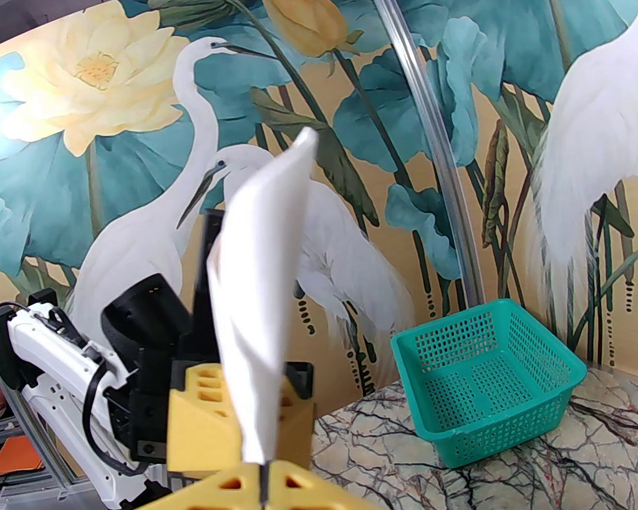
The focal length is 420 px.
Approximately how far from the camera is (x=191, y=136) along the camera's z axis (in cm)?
71.9

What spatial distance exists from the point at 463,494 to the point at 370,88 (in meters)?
0.766

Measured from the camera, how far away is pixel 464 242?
913 mm

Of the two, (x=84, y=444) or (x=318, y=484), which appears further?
(x=84, y=444)

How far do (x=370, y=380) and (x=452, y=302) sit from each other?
264mm

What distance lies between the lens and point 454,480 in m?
0.505

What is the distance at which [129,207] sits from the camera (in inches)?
27.33

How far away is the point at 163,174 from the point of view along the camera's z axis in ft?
2.327

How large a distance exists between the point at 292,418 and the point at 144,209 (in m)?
0.642

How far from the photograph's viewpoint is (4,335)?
35.8cm

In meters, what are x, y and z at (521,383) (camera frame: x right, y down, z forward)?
(0.370, 0.230, 0.658)

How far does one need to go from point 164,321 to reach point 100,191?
0.517m

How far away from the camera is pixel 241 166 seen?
756mm

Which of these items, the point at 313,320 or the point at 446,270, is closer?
the point at 313,320

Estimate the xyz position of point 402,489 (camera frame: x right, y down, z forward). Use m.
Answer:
(0.131, 0.338, 0.526)

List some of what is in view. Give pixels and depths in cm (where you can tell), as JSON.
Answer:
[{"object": "napkin", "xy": [261, 284], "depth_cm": 13.4}, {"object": "green mesh basket", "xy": [487, 371]}]

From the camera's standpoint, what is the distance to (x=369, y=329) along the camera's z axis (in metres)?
0.875

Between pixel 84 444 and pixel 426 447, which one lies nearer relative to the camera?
pixel 84 444
